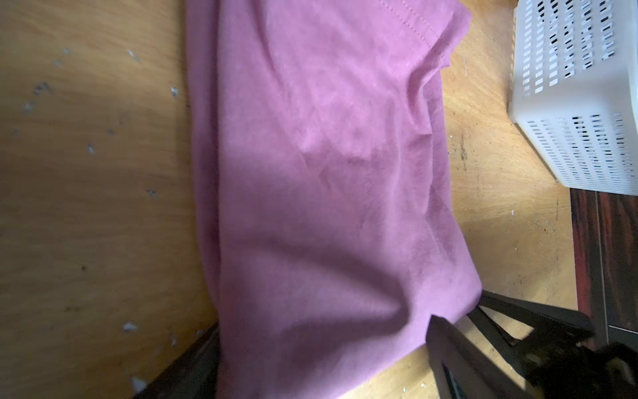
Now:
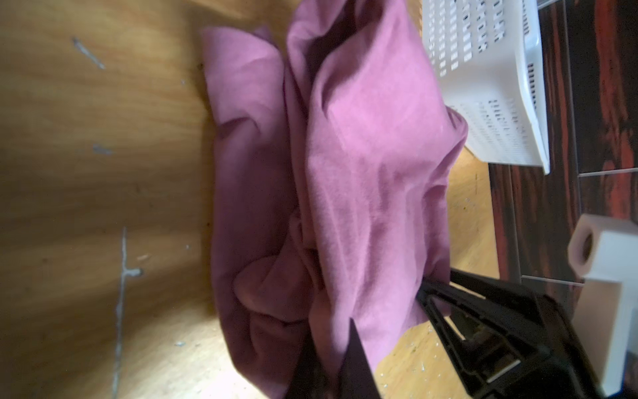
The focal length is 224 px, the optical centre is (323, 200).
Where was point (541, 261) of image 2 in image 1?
[636, 311]
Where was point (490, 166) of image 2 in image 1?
[573, 193]
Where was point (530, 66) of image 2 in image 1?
[631, 93]
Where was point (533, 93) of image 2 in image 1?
[634, 120]
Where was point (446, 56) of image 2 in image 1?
[543, 74]
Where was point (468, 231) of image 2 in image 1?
[546, 257]
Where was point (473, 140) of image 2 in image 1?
[563, 158]
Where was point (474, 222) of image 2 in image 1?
[552, 249]
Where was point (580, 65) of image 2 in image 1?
out of view
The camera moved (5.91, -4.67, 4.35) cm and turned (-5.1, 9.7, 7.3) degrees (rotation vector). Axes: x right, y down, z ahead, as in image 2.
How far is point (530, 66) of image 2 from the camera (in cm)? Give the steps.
Same point in image 1: (631, 93)
Lens distortion: small, but non-square pixels can throw off triangulation
Depth by eye ≈ 43.8 cm
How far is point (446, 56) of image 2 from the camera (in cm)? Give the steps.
Same point in image 1: (543, 74)
Lens distortion: small, but non-square pixels can throw off triangulation
Depth by eye ≈ 25.5 cm
